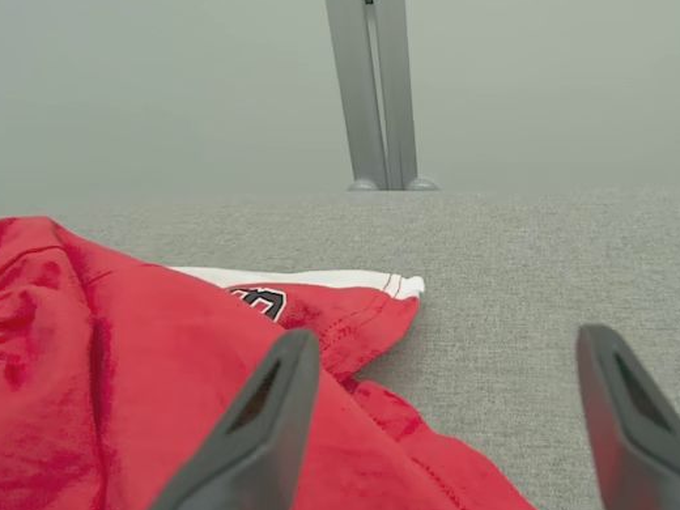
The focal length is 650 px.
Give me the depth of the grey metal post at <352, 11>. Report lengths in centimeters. around 65.2 centimeters
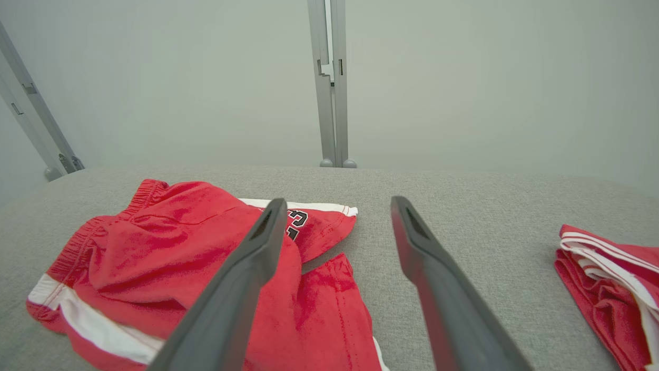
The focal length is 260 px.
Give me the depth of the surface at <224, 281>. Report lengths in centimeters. around 7.0 centimeters
